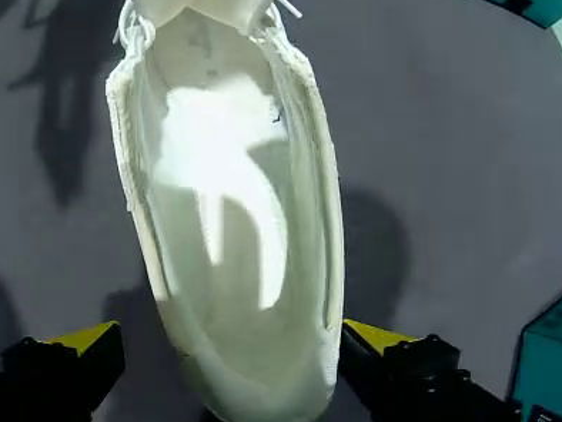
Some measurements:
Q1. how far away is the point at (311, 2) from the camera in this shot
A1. About 8.5 inches

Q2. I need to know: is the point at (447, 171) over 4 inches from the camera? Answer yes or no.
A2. Yes

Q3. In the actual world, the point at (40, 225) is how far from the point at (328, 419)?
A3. About 10.4 inches

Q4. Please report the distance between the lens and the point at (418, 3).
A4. About 9.4 inches

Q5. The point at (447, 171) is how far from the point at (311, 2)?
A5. About 7.1 inches

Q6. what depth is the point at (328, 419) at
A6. About 7.6 inches

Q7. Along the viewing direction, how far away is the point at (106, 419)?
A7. About 6.5 inches

